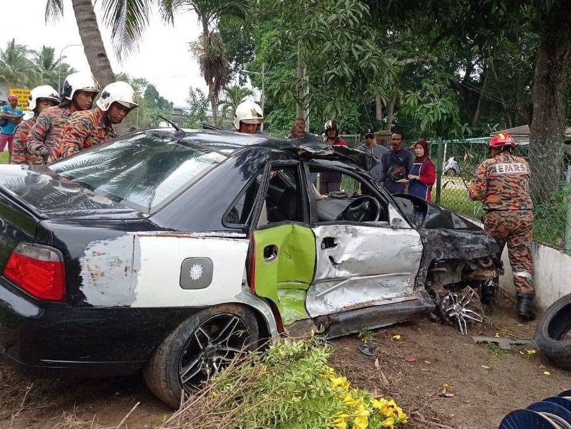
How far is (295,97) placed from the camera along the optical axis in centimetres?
666

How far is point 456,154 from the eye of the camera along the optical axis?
7.99m

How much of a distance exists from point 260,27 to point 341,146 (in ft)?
69.2

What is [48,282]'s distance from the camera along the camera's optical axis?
97.7 inches

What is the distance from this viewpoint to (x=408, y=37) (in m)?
8.69

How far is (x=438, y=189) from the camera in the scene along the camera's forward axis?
27.9 ft

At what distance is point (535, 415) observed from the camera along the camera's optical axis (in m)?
2.53

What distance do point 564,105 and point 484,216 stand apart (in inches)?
93.2

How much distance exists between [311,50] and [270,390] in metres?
4.95

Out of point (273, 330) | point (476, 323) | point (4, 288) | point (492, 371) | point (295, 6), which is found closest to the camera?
point (4, 288)

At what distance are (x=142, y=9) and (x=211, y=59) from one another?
36.2 ft

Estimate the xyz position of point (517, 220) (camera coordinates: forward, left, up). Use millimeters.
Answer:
(5572, -2320, -61)

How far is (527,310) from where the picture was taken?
5.61 metres

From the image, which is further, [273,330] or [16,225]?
[273,330]

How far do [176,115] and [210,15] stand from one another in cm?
1446

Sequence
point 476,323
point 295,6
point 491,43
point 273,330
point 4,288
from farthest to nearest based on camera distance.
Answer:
1. point 491,43
2. point 295,6
3. point 476,323
4. point 273,330
5. point 4,288

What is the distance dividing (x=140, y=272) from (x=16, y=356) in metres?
0.66

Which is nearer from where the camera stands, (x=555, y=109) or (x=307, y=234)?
(x=307, y=234)

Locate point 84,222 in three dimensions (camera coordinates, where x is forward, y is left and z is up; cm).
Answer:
(262, 95, -4)

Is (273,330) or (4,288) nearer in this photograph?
(4,288)

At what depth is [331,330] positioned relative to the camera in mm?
3926

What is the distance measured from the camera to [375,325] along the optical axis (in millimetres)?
4344

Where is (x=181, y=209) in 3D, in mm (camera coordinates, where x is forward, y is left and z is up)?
(2990, 556, 29)
